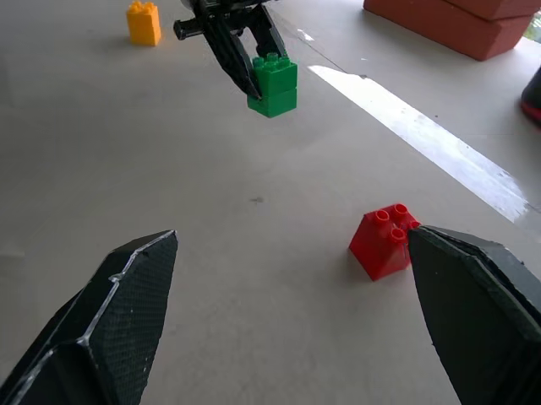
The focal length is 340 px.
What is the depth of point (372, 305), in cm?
19.7
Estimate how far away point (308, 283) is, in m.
0.205
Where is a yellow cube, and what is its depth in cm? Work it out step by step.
Position in the image: (144, 18)
Endpoints: (128, 25), (158, 21)
Apparent size = sqrt((158 - 128)**2 + (25 - 21)**2) = 30 px
Real size ~ 3.5 cm
Depth = focal length * real size / apparent size = 340 * 3.5 / 30 = 39.7 cm
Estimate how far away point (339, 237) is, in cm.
23.1
